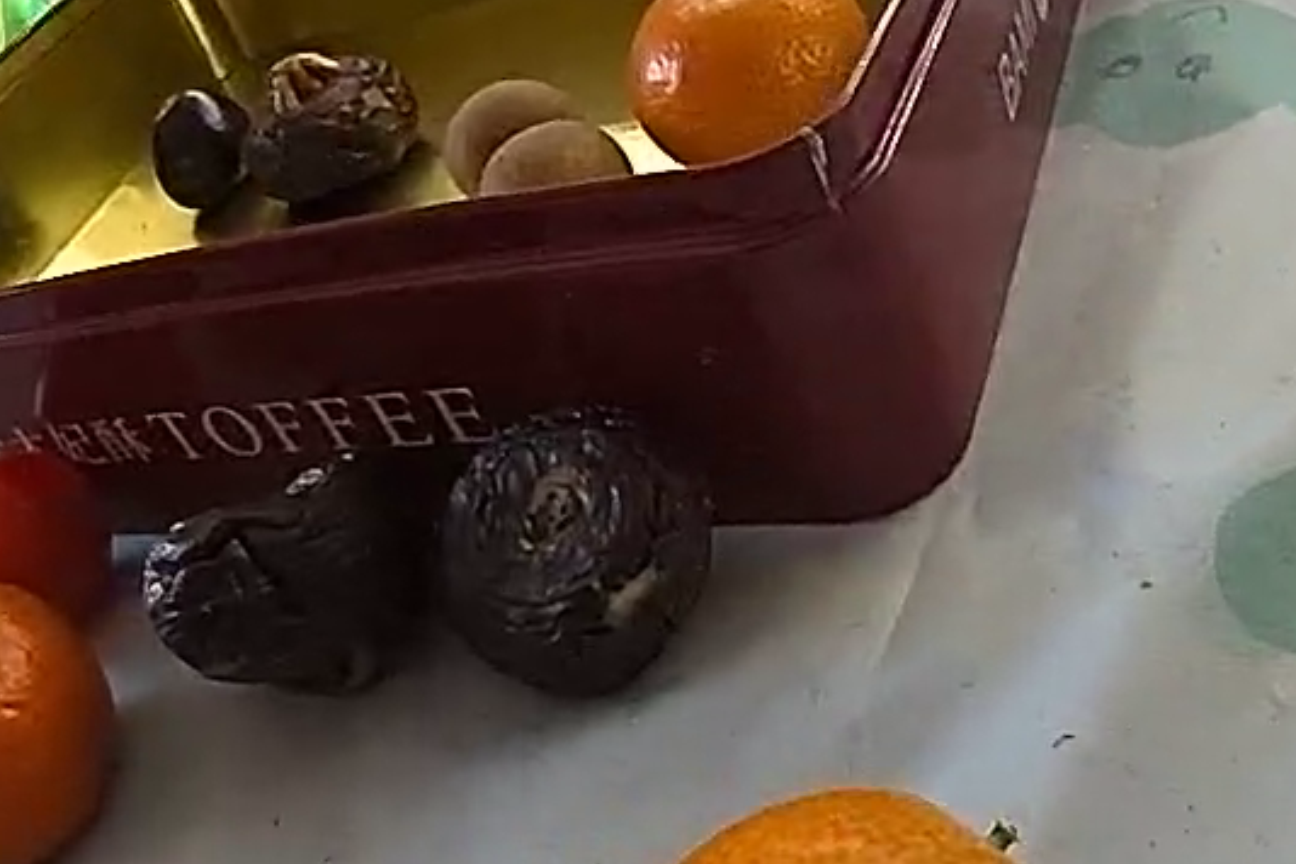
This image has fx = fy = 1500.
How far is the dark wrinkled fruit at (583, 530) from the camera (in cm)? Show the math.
Real size ~ 3.2 cm
Opposite edges: (489, 664), (650, 436)
Size in pixels = sqrt((650 - 489)**2 + (664 - 436)**2) = 279 px
Distance = focal length * real size / size in pixels = 1500 * 3.2 / 279 = 17.2 cm
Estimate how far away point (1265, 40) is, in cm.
23.2
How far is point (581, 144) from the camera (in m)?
0.23
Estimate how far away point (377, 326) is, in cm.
17.7
